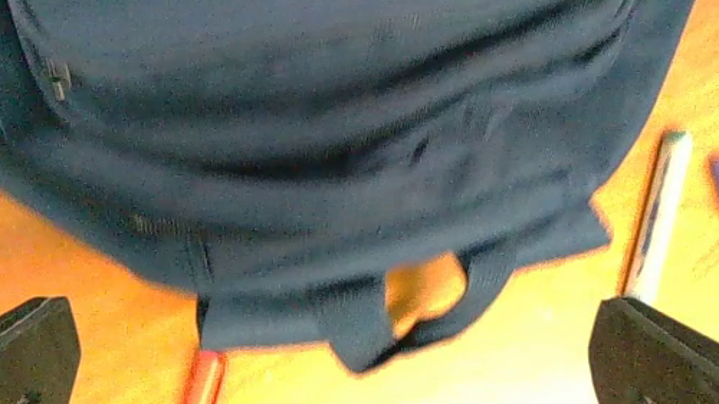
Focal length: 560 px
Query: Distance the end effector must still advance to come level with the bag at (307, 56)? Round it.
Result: I'd say 5 inches.
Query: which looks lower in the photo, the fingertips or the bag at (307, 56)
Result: The fingertips are lower in the photo.
